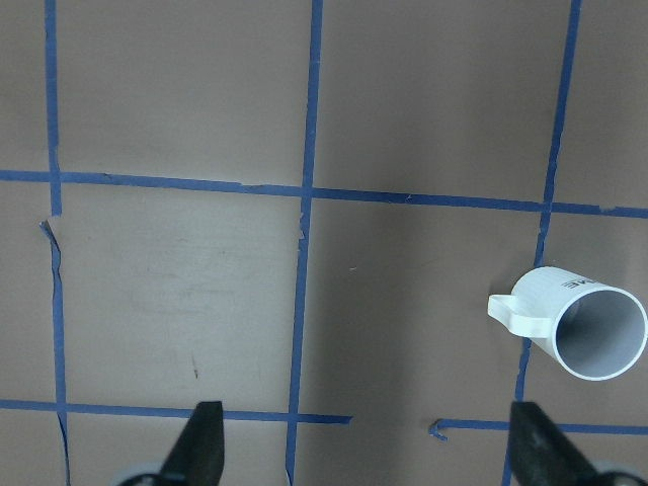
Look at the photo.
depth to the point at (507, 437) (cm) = 51.3
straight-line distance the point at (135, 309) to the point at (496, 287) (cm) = 37.0
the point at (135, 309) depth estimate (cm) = 47.5
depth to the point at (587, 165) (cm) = 46.6
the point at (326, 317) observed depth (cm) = 48.3
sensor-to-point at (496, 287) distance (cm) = 48.5
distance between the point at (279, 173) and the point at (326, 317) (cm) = 15.3
